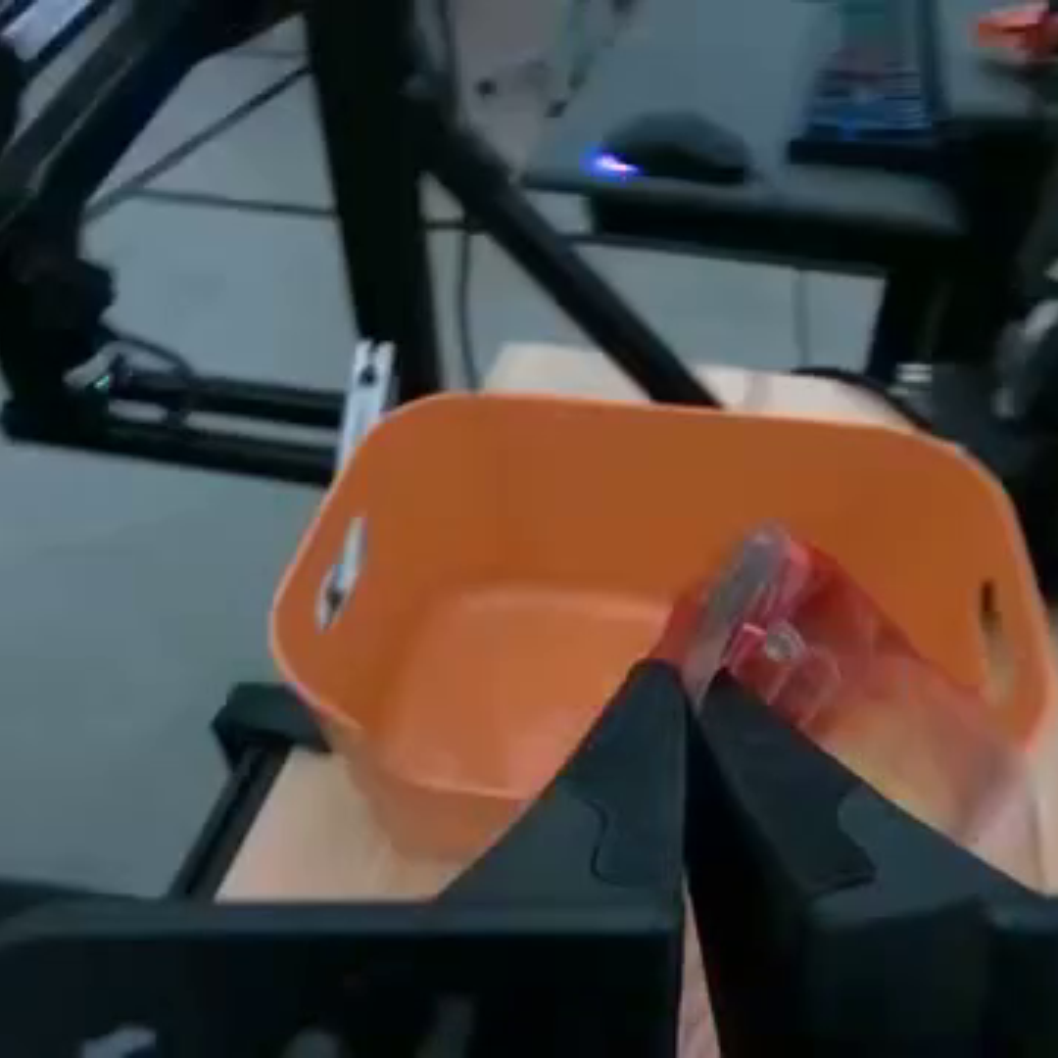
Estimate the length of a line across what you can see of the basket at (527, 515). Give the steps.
Real span: about 28.7 cm
Opposite edges: (276, 660), (1012, 516)
Span in the image = sqrt((1012 - 276)^2 + (660 - 516)^2) = 750 px
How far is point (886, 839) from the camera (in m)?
0.065
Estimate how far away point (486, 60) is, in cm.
300.1
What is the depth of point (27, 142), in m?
0.496
